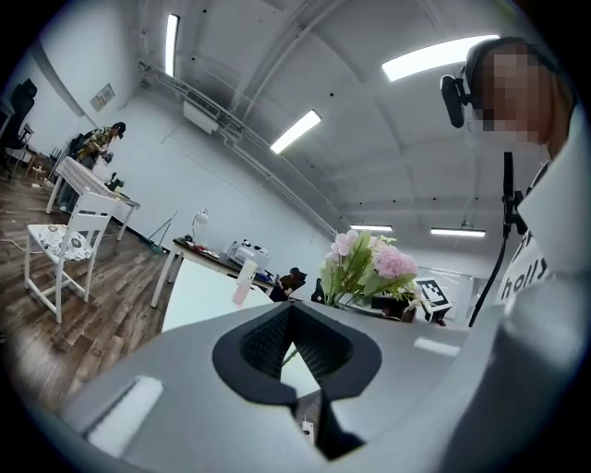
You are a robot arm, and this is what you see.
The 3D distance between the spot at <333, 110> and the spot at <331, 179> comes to 1.9 meters.
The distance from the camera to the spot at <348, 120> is 2.1 meters.
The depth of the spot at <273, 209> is 3.9 meters.
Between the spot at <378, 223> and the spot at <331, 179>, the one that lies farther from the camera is the spot at <378, 223>.
